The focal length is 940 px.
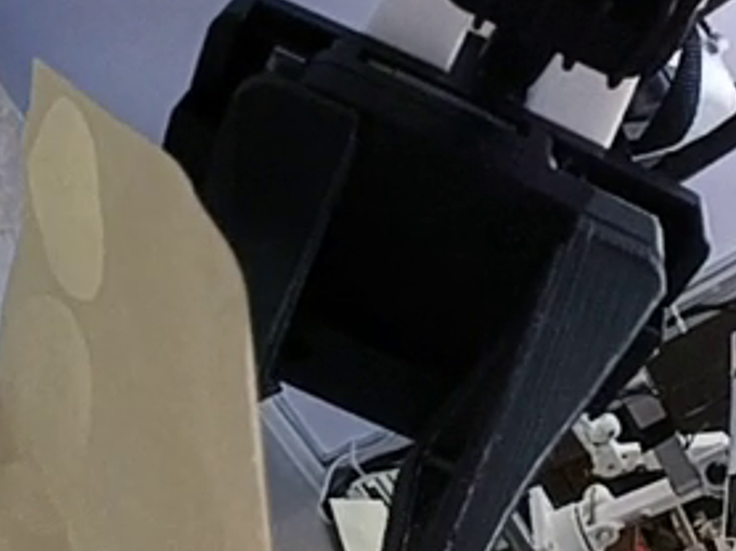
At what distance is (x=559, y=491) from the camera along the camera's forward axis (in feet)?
4.817

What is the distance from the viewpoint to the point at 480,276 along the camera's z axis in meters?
0.167

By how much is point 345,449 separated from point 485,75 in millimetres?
760

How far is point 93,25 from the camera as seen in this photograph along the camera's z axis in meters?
0.732

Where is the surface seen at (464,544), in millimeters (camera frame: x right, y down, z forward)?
(14, 37, 127)

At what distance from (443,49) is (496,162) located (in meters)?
0.026

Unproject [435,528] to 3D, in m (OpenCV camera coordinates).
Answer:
(0.010, 0.036, 0.130)

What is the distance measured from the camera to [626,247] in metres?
0.151

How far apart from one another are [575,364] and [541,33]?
5.0 cm

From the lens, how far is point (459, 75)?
166 mm

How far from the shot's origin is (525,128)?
16.5 cm

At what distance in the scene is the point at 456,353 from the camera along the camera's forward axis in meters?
0.181

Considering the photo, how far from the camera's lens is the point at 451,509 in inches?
5.10

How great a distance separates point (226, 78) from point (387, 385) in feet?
0.225

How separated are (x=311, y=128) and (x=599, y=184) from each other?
56 millimetres

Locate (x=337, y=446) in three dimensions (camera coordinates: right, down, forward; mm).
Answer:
(-27, 164, 893)

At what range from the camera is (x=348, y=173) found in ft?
0.521
